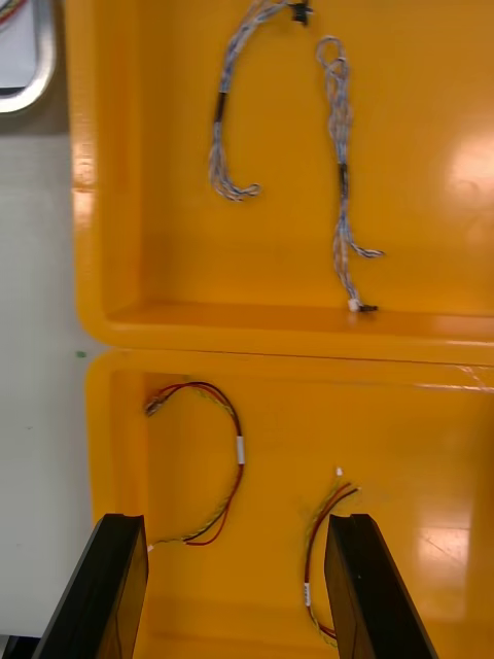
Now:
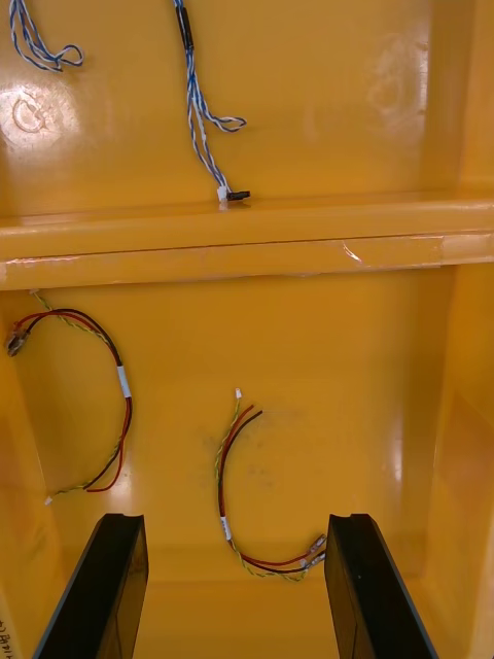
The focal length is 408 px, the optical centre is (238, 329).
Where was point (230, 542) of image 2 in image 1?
[308, 608]
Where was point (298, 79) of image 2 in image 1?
[427, 223]
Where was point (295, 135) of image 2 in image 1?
[419, 265]
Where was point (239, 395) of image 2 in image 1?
[340, 473]
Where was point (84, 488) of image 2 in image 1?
[184, 541]
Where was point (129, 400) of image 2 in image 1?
[241, 466]
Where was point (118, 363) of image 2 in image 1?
[238, 434]
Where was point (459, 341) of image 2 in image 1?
out of view
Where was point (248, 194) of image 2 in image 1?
[376, 308]
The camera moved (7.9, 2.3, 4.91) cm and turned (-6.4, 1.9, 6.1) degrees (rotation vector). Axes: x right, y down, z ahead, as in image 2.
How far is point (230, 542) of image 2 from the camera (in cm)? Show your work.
In image 1: (308, 608)
Lens distortion: small
Without the rotation = (308, 608) rotated by (6.4, -1.9, -6.1) degrees = (315, 537)
Shift in x = 315 - 230 = 85 px
Pixels from centre = 315 - 238 = 77 px
Depth = (focal length · move right - pixels from centre · move ahead) / shift = (408 · 7.9 - 77 · 4.91) / 85 = (3223.2 - 378.07) / 85 = 2845.13 / 85 = 33.5 cm
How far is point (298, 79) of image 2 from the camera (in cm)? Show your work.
In image 1: (427, 223)
Lens distortion: small
Without the rotation = (427, 223) rotated by (6.4, -1.9, -6.1) degrees = (403, 155)
Shift in x = 403 - 298 = 105 px
Pixels from centre = 403 - 238 = 165 px
Depth = (focal length · move right - pixels from centre · move ahead) / shift = (408 · 7.9 - 165 · 4.91) / 105 = (3223.2 - 810.15) / 105 = 2413.05 / 105 = 23.0 cm
